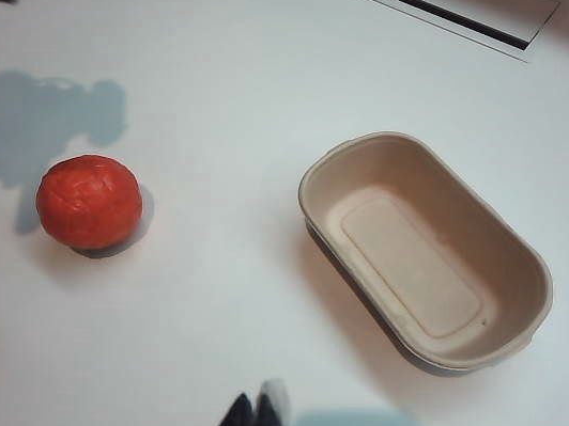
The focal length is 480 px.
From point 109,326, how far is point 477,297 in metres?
0.277

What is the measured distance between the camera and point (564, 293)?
0.356m

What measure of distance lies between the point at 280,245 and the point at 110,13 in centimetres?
37.6

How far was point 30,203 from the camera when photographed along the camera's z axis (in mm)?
442

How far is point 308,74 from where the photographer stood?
1.644ft

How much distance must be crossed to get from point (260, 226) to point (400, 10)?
312mm

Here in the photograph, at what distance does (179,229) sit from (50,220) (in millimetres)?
96

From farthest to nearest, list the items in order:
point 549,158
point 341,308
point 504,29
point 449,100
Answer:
point 504,29 > point 449,100 > point 549,158 > point 341,308

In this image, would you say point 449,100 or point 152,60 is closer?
point 449,100

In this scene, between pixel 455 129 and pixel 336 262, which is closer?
pixel 336 262

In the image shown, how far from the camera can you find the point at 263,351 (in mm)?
353

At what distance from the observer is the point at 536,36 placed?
501 mm

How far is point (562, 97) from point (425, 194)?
18.9cm

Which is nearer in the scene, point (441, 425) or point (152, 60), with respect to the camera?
point (441, 425)

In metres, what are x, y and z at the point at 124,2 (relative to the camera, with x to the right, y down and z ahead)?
(-0.190, -0.251, 0.590)

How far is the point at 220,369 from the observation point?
34.9cm

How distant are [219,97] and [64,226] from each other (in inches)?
8.07

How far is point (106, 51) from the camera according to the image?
1.786 feet

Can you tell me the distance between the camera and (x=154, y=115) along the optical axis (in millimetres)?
487

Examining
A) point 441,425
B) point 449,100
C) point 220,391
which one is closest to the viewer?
point 441,425

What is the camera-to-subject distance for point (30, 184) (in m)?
0.454

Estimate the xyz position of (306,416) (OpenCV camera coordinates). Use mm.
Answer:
(15, 137, 327)

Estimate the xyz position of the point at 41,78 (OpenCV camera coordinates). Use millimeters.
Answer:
(-258, -143, 530)
